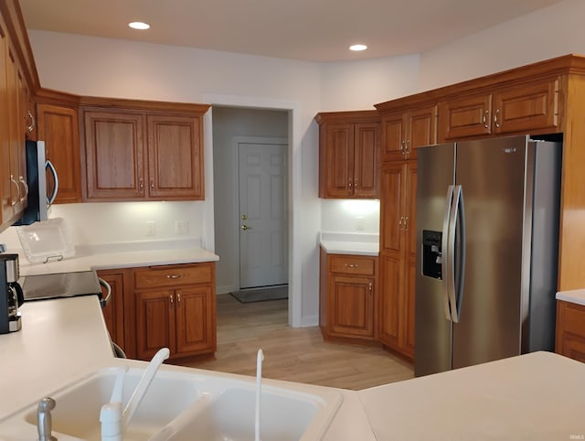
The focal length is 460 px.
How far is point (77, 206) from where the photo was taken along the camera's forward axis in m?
3.88

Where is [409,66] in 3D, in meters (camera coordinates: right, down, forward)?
(1.12, -1.47, 4.45)

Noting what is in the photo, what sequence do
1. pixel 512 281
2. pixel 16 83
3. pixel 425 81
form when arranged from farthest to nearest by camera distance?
pixel 425 81, pixel 512 281, pixel 16 83

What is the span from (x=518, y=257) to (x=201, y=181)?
8.49ft

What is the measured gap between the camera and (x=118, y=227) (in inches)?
159

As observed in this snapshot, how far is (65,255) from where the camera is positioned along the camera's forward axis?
371 cm

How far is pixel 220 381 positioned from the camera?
4.23 ft

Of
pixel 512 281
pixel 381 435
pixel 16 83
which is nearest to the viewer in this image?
pixel 381 435

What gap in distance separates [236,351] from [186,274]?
91 cm

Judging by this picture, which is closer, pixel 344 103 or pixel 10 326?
pixel 10 326

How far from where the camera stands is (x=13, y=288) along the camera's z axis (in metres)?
1.93

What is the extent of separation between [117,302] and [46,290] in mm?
930

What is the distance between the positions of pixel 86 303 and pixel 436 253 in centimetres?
221

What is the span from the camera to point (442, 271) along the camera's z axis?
304cm

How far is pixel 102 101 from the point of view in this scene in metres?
3.63

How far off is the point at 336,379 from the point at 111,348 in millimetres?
2245

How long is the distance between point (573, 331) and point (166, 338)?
2.82 metres

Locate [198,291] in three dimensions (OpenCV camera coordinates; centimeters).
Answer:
(-77, 58, 381)

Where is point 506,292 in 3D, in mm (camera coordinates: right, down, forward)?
(1230, 412, 2668)

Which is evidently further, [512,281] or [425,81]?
[425,81]

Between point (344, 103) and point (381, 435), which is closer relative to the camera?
point (381, 435)

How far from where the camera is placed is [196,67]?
13.8 ft

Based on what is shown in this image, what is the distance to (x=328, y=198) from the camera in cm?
464
